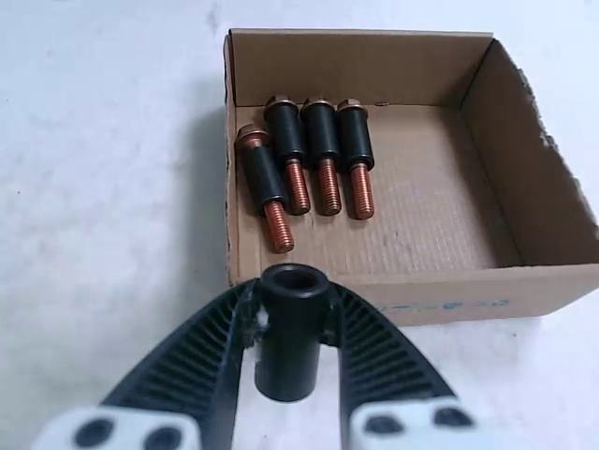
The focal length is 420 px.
what depth is the surface at x=92, y=297 at
I need it in m. Answer: 0.193
Could you estimate how much farther the surface at x=32, y=100 is from the camera than the sleeve seen at x=288, y=352 (m)? Answer: 0.128
How far away does the box seen at x=449, y=304 sit from the point where this was shot (m)? Answer: 0.178
What's the camera's distance to the surface at x=348, y=349 (m)? Answer: 0.101
Tell me: the surface at x=453, y=97 or the surface at x=45, y=405, which is nearer the camera? Answer: surface at x=45, y=405
Looking at this photo, what's the depth of the surface at x=481, y=319 (m)? Answer: 0.200
Does the surface at x=478, y=366 lie beyond 0.3 metres of the camera? Reply YES or NO. Answer: NO
